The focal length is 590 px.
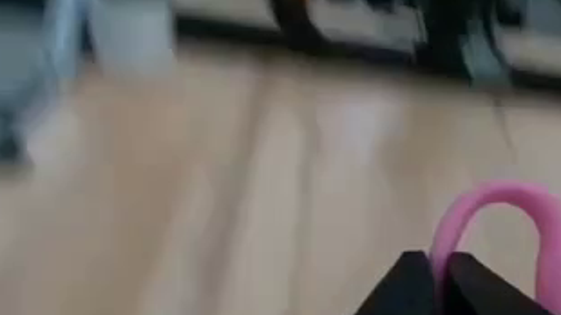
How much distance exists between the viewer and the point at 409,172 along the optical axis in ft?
1.620

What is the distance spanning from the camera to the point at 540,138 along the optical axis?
56.6cm

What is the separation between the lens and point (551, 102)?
0.634 m

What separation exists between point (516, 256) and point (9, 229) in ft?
1.141

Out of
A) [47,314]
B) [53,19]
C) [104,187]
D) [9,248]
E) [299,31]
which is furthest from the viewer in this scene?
[299,31]

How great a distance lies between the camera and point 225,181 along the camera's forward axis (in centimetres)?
46.2

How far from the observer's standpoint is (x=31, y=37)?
622mm

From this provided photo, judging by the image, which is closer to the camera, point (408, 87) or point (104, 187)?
point (104, 187)

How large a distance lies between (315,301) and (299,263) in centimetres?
3.4

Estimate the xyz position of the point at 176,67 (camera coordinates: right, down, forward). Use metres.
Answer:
(-0.099, -0.088, 0.605)

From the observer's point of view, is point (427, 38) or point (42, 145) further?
point (427, 38)

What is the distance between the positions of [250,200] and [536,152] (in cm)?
28.9

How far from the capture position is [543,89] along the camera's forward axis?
646mm

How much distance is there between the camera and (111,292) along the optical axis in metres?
0.365

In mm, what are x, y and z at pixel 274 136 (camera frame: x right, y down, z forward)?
(-3, -18, 521)

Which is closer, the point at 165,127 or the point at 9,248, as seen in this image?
the point at 9,248

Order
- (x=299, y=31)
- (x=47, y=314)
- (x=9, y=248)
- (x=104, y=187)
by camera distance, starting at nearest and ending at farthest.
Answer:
(x=47, y=314) < (x=9, y=248) < (x=104, y=187) < (x=299, y=31)

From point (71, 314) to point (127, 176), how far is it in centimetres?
13.1

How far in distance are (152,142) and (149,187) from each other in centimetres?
5.8

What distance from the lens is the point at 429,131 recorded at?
1.817ft

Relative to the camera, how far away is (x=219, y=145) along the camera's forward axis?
1.642 feet

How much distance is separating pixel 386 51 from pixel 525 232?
280 millimetres

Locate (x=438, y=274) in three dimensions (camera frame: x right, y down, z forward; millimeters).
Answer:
(26, 19, 93)
